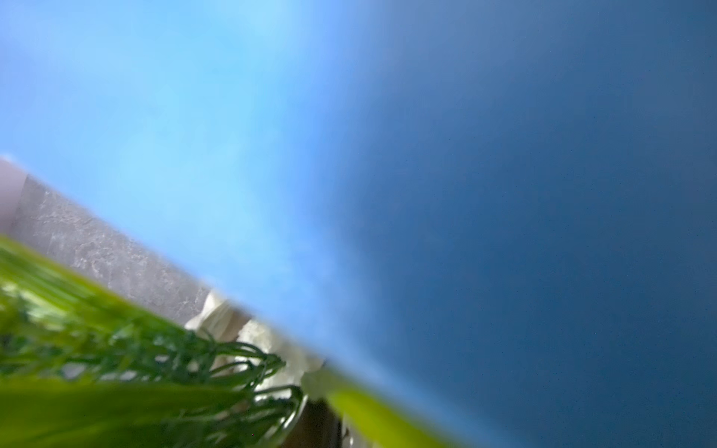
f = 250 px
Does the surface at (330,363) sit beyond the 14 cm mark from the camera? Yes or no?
no
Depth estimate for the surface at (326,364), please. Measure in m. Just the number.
0.078
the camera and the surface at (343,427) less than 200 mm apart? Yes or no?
yes
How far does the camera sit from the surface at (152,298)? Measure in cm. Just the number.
22.7
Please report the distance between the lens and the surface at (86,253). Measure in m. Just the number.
0.273
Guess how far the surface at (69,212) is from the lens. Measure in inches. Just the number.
11.6
